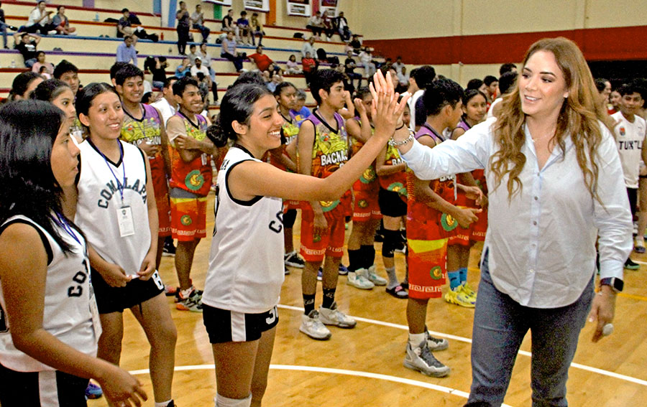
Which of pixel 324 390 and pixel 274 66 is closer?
pixel 324 390

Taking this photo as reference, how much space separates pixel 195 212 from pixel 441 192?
216 cm

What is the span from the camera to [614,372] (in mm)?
4129

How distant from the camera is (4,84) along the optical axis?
41.9ft

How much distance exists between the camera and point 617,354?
4.43 metres

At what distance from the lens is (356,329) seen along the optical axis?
4965mm

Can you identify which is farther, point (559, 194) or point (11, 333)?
point (559, 194)

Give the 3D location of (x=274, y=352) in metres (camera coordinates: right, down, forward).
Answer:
(-0.35, 1.08, 4.48)

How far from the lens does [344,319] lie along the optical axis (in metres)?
4.99

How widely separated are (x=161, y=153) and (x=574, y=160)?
3.74 metres

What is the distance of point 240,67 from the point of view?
1781 centimetres

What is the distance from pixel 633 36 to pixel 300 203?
14.9m

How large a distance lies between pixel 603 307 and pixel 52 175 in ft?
6.67

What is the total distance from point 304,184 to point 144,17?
17560 mm

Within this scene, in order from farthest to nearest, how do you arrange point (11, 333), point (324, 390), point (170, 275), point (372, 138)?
1. point (170, 275)
2. point (324, 390)
3. point (372, 138)
4. point (11, 333)

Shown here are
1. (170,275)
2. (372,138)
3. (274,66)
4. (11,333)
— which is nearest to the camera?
(11,333)

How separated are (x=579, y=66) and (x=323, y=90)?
259 cm

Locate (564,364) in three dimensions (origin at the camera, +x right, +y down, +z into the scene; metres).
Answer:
(0.97, 0.65, 2.48)

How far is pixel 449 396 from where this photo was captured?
3811 millimetres

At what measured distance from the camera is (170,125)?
5.25 metres

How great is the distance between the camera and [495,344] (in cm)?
250

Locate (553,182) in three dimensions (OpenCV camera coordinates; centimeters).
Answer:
(88, -8, 236)

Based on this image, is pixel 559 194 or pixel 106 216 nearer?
pixel 559 194
